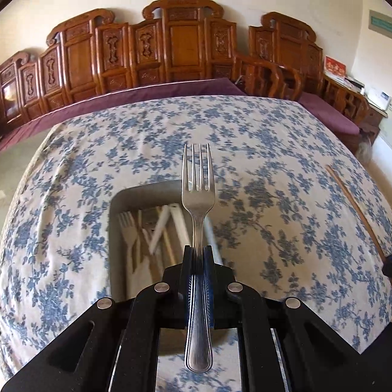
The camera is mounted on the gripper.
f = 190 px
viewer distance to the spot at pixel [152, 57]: 923 mm.
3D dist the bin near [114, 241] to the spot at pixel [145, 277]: 60 mm.
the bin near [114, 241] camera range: 208 mm.
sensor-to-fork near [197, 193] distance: 146 mm.
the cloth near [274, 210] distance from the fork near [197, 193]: 196 mm.
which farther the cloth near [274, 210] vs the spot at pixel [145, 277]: The cloth near [274, 210].
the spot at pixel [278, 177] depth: 339 mm.
